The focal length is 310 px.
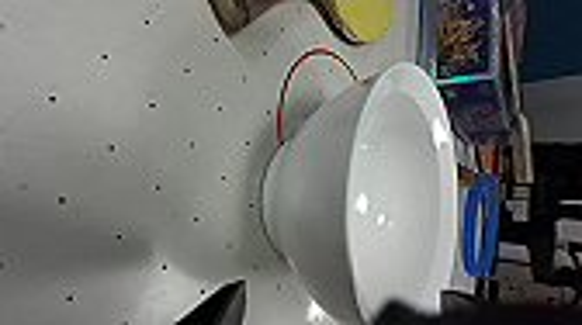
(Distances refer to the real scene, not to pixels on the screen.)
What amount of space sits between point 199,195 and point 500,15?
0.426m

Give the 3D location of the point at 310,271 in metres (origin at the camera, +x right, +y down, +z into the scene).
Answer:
(0.008, 0.046, 0.134)

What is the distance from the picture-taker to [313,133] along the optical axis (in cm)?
14.1

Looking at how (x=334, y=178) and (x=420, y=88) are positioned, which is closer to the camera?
(x=334, y=178)

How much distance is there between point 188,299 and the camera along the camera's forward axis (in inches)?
5.84

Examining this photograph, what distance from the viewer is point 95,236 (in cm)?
12.0

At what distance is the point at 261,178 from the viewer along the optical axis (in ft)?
0.608

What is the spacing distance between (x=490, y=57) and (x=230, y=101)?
322mm

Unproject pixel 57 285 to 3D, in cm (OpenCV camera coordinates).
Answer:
(-8.3, 4.4, 11.1)

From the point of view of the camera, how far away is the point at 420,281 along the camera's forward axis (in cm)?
19.3

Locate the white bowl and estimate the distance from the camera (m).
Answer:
(382, 191), 0.221 m

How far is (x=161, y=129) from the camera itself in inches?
5.52

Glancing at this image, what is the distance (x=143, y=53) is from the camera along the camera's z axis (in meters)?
0.135

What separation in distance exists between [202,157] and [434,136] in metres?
0.146

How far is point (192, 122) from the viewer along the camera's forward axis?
0.497 ft

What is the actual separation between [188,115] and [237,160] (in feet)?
0.119

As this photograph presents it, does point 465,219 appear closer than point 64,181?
No

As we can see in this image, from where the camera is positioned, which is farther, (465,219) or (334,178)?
(465,219)
